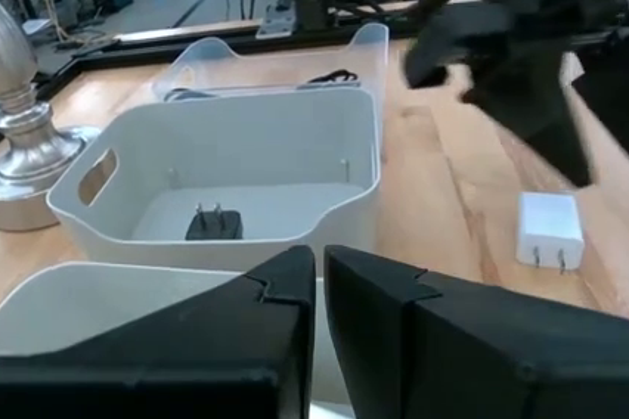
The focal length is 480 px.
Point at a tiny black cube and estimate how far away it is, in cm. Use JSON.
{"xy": [216, 222], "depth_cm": 34.3}
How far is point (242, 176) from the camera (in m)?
0.403
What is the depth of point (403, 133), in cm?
44.7
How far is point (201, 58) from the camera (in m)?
0.496
